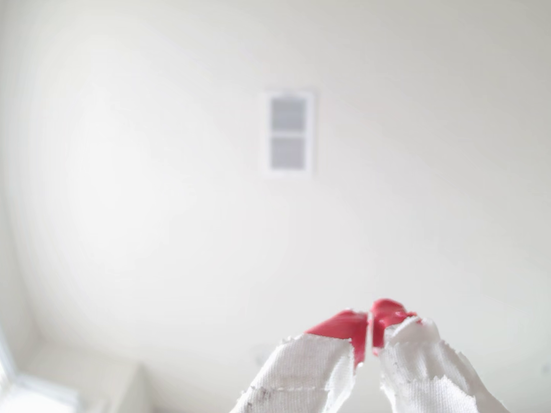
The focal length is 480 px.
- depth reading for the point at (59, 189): 2.62 m
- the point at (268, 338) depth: 2.70 m
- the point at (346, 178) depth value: 2.27 m
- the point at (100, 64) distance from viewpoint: 2.29 m
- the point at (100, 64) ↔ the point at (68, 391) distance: 2.13 m
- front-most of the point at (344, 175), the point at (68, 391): The point at (344, 175)
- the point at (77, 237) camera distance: 2.71 m
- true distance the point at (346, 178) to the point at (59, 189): 1.74 m
